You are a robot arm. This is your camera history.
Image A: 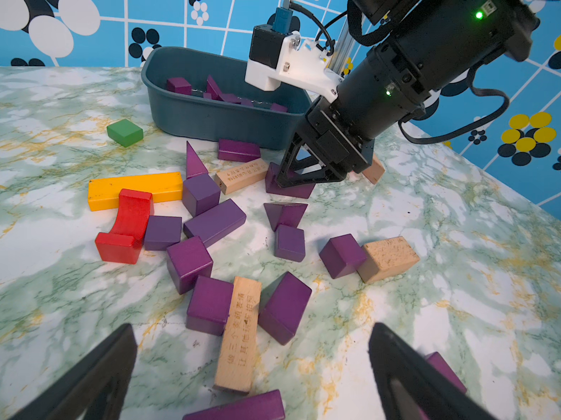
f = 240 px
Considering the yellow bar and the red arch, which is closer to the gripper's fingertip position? the red arch
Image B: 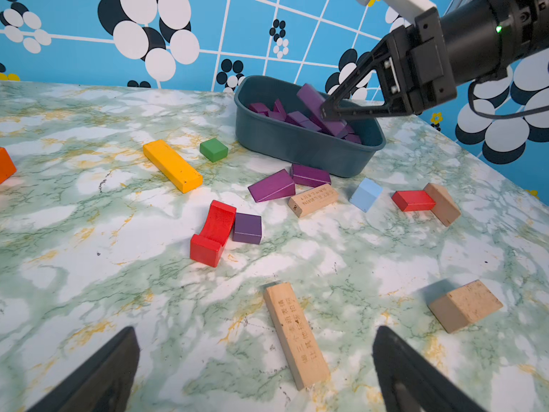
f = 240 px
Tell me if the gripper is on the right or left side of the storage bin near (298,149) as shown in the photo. left
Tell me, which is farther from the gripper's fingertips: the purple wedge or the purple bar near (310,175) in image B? the purple bar
